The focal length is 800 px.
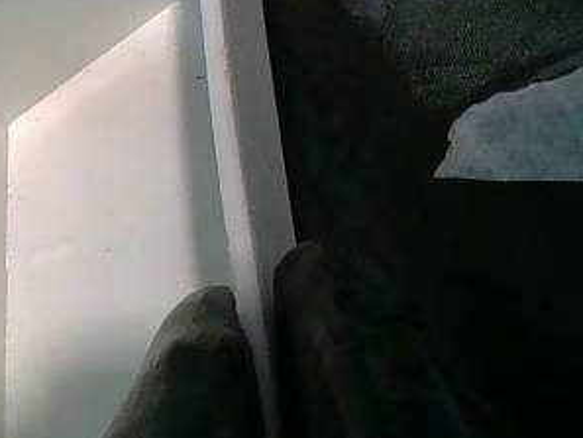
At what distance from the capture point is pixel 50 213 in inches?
5.56

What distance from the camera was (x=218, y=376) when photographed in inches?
2.80

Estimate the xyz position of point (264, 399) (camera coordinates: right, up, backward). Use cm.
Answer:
(-0.3, -1.7, -7.7)

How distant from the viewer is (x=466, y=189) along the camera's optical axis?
0.118 meters

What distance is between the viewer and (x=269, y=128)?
110mm

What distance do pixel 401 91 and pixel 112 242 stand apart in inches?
2.10

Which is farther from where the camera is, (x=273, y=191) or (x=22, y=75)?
(x=22, y=75)

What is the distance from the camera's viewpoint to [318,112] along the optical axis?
127 millimetres

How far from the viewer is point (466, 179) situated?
0.118 metres

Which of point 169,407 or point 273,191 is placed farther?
point 273,191

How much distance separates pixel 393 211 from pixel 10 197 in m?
0.073

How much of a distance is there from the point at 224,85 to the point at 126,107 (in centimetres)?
5.2

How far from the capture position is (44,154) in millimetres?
147

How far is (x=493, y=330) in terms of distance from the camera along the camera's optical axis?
10.9 centimetres

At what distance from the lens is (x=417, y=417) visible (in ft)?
0.212

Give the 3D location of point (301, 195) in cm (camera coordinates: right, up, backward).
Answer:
(0.1, 0.4, -12.2)

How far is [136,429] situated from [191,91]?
81 mm

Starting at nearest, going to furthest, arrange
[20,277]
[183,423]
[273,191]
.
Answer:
1. [183,423]
2. [273,191]
3. [20,277]

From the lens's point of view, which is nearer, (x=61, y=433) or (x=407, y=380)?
(x=407, y=380)

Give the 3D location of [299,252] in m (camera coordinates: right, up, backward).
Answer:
(0.001, -0.004, -0.089)

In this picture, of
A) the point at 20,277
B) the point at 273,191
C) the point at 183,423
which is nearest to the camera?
the point at 183,423

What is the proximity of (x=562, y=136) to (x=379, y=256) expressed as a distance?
0.030 metres

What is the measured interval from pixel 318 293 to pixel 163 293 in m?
0.051
